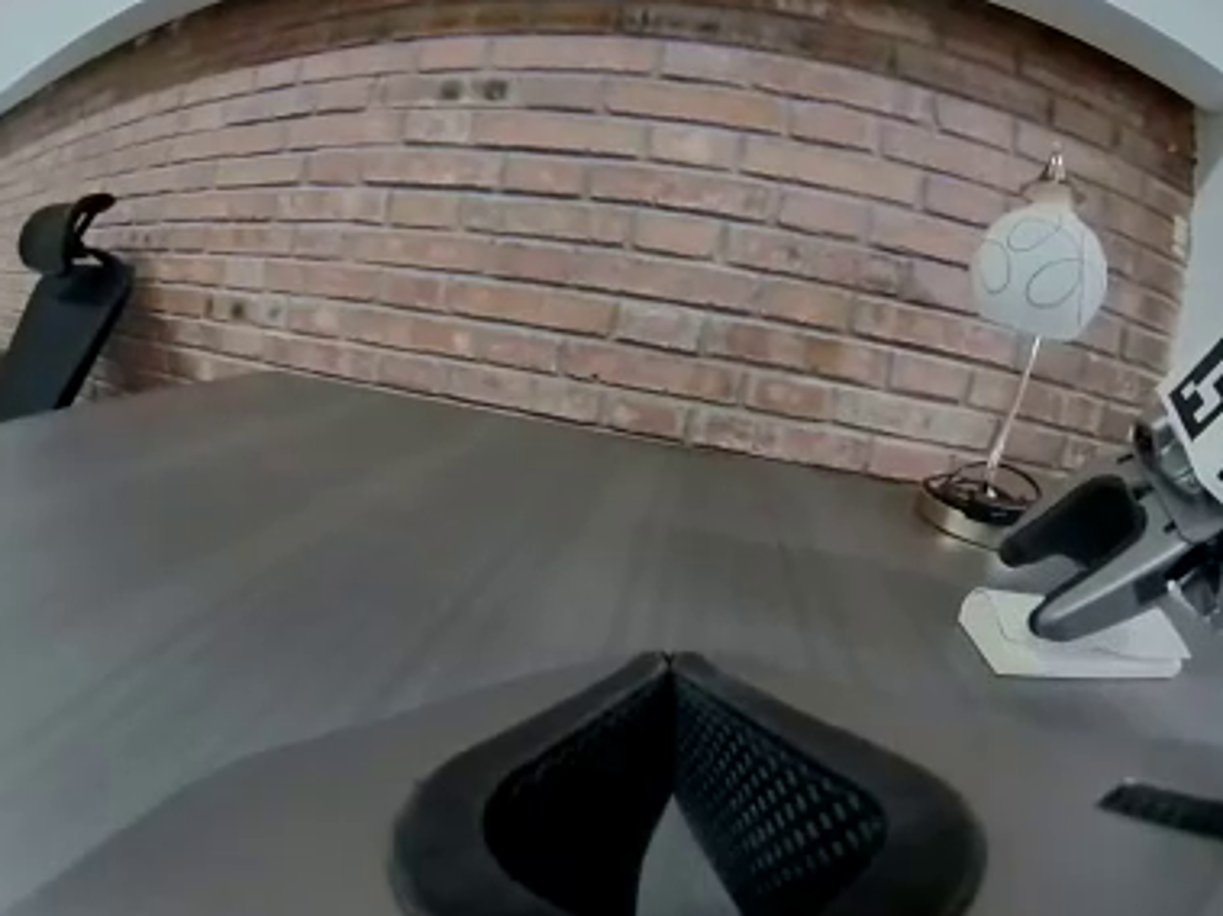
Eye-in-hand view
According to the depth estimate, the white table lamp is 356 millimeters from the camera.
